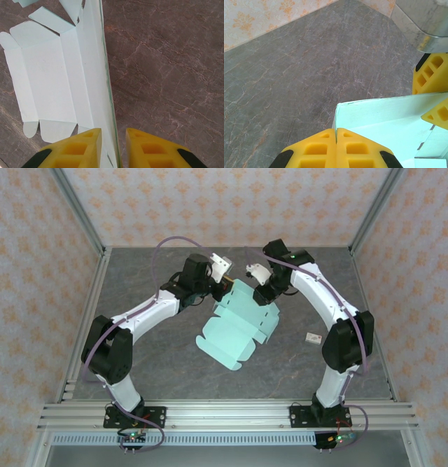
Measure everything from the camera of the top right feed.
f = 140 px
### What lateral offset separates the paper box at (388, 115) from the gripper's fingertips?
[A] left: 5 centimeters
[B] right: 5 centimeters
B

### Along the gripper's pointing direction, would the paper box at (388, 115) lie beyond a 7 centimeters advance?
[A] Yes
[B] No
B

